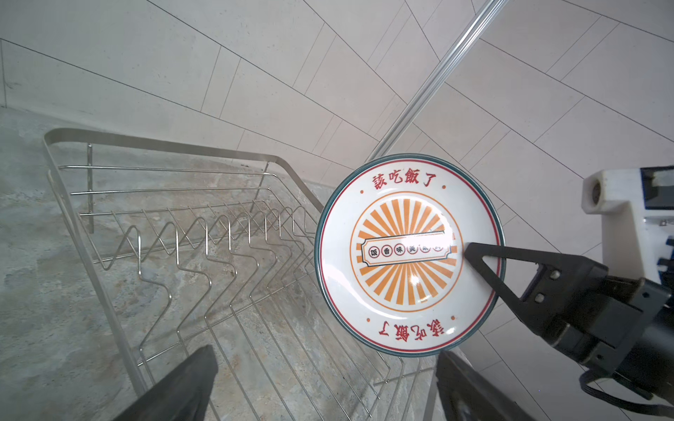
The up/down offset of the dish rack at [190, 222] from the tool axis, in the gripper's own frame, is 7 centimeters down.
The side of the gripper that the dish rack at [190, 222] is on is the left.
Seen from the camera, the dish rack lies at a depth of 37 centimeters.
